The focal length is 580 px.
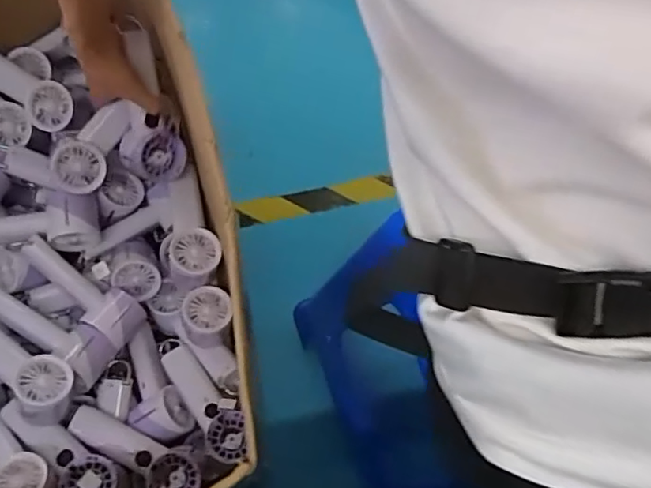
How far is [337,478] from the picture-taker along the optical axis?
2.536ft

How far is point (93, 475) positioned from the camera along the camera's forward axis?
0.625m

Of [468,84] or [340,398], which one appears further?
[340,398]

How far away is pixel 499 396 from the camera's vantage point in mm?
242

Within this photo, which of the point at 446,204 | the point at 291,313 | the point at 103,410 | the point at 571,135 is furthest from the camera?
the point at 291,313

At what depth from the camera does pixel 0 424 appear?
654mm

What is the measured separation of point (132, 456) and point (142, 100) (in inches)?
16.33

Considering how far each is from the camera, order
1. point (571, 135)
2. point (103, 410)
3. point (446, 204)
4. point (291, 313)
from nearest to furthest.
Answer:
point (571, 135) → point (446, 204) → point (103, 410) → point (291, 313)

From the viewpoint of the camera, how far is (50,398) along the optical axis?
62.9cm

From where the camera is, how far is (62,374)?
64.6 cm

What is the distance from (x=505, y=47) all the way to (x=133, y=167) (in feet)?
1.949

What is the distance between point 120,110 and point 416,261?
53.3 cm

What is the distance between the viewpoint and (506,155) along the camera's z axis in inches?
9.88

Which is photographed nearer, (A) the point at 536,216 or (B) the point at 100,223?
(A) the point at 536,216

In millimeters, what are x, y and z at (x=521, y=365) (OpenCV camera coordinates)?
(80, 50, 242)

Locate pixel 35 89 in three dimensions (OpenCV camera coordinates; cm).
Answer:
(-37.2, -19.8, 72.9)

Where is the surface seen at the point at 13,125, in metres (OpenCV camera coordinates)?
(-0.414, -0.157, 0.749)

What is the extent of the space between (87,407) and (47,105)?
38.9 cm

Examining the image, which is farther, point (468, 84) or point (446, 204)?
point (446, 204)

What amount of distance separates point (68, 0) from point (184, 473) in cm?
51.0

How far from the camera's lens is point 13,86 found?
0.730m

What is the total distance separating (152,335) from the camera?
78.7 centimetres

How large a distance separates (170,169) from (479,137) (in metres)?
0.538
